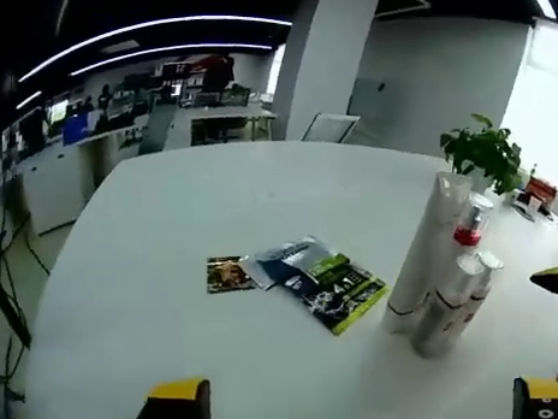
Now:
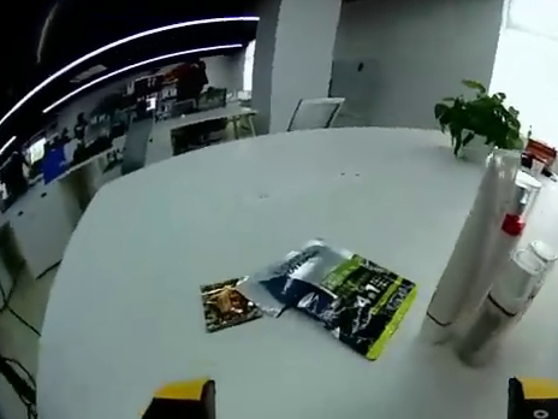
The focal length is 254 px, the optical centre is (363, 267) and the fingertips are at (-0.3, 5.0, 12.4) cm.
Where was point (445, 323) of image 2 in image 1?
[401, 312]
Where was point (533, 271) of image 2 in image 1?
[472, 272]
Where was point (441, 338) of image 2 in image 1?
[399, 328]
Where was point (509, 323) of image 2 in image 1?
[455, 317]
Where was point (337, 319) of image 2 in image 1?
[316, 300]
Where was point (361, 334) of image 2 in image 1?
[333, 314]
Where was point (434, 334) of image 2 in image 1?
[393, 323]
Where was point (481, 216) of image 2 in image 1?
[430, 224]
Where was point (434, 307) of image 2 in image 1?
[393, 298]
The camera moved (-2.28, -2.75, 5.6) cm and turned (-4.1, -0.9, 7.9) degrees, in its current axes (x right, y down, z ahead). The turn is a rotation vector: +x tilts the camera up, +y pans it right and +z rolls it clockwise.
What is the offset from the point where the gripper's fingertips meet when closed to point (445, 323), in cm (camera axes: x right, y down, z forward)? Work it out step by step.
Same point in image 1: (401, 312)
Lens distortion: too large to triangulate
Depth ≈ 21.7 cm
Right of the camera ≈ 7.4 cm
Down from the camera ≈ 5.0 cm
Offset = (right, down, depth) − fingertips = (7.4, 5.0, 21.7) − (-0.3, 5.0, 12.4) = (7.7, 0.0, 9.3) cm
Is that point where the fingertips would close? no
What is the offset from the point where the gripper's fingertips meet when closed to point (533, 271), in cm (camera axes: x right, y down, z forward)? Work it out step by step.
Same point in image 1: (472, 272)
Lens distortion: too large to triangulate
Depth ≈ 15.3 cm
Right of the camera ≈ 12.2 cm
Down from the camera ≈ 0.3 cm
Offset = (right, down, depth) − fingertips = (12.2, 0.3, 15.3) − (-0.3, 5.0, 12.4) = (12.5, -4.7, 2.9) cm
Is that point where the fingertips would close? no
